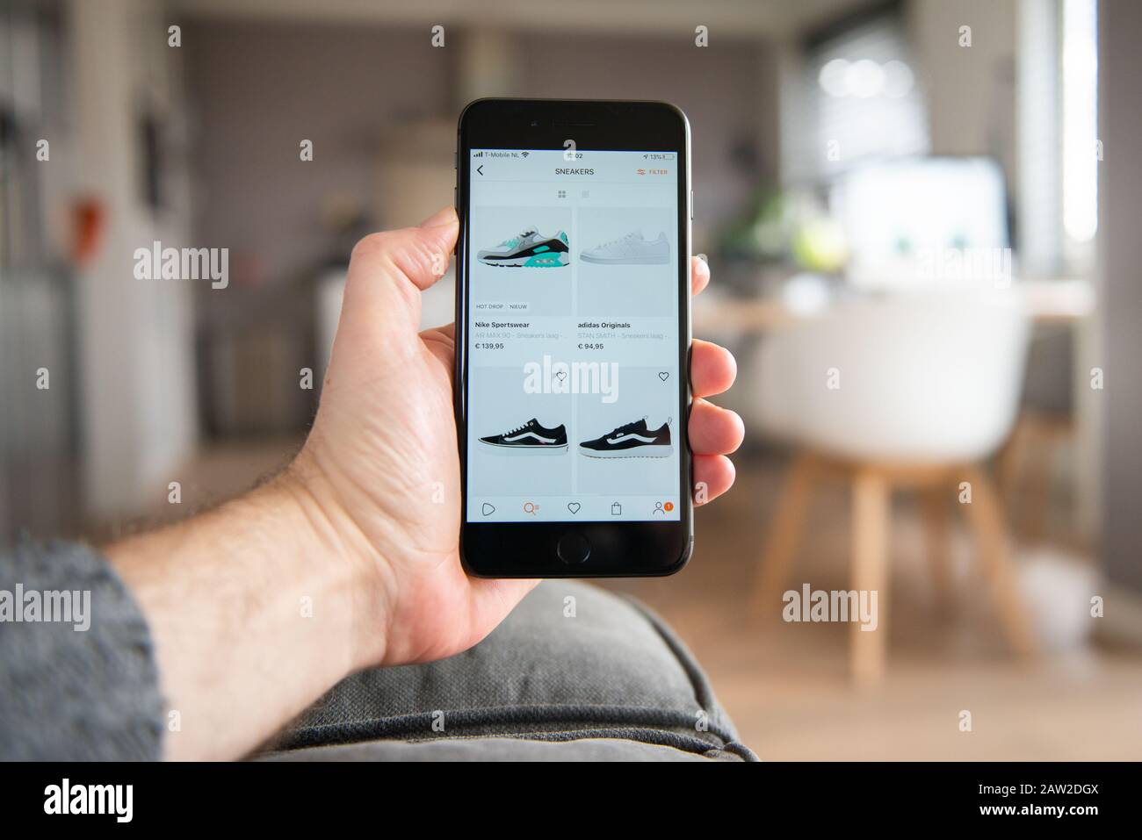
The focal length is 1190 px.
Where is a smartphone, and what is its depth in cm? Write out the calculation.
Pixel: (572, 339)
Endpoints: (572, 103), (575, 575)
Span in pixels = √((575 − 572)² + (575 − 103)²) = 472 px
Real span ≈ 15.3 cm
Depth = focal length × real span / span in pixels = 1190 × 15.3 / 472 = 38.6 cm
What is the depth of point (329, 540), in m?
0.343
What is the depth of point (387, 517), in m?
0.357
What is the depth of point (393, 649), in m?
0.355
